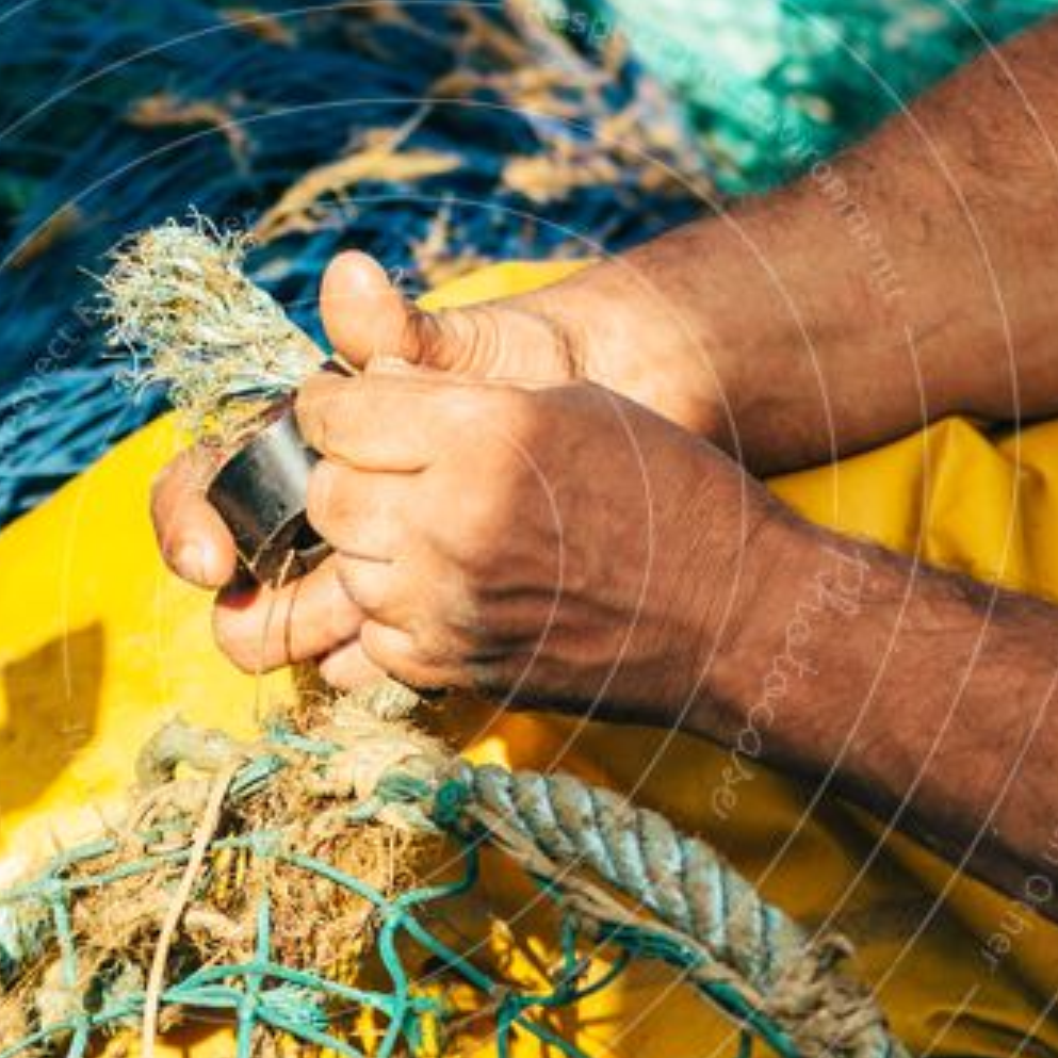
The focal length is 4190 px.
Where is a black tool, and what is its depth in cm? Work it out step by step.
Position in the image: (270, 500)
Edges: (270, 410), (273, 586)
Size in pixels = √((273 − 270)² + (586 − 410)²) = 176 px
Real size ≈ 4.9 cm
Distance from the camera = focal length × real size ÷ size in pixels = 4190 × 4.9 ÷ 176 = 116.7 cm
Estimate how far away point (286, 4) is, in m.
1.593
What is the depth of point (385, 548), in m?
1.135
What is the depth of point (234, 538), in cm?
118.2
